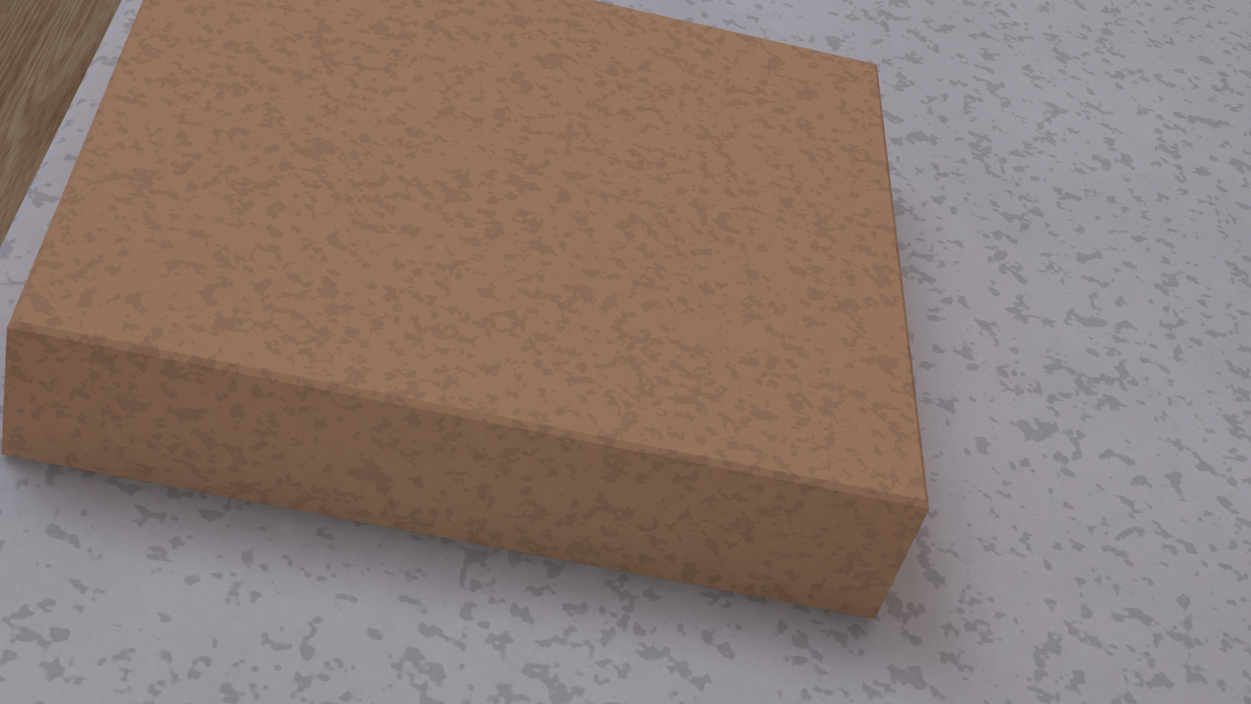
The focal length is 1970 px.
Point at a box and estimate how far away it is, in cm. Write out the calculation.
Location: (491, 288)
Endpoints: (67, 183), (909, 342)
Apparent size = √((909 - 67)² + (342 - 183)²) = 857 px
True size ≈ 12.9 cm
Depth = focal length · true size / apparent size = 1970 · 12.9 / 857 = 29.7 cm
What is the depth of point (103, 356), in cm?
26.5
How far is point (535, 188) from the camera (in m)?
0.311
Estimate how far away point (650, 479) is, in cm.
27.7
